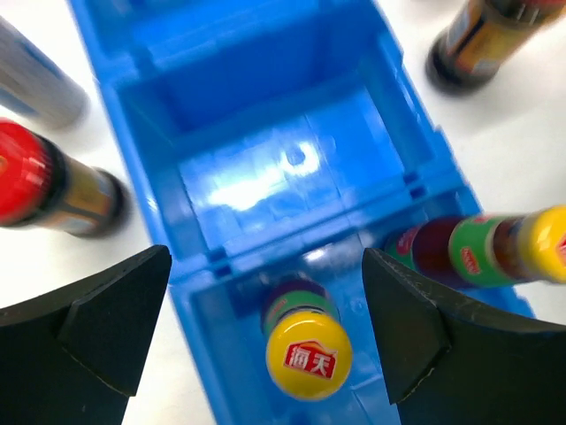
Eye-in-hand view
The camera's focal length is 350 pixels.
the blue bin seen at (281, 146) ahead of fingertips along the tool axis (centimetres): 18.9
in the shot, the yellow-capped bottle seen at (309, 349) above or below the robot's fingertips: below
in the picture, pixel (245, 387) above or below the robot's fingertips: below
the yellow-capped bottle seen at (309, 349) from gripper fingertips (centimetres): 4.2
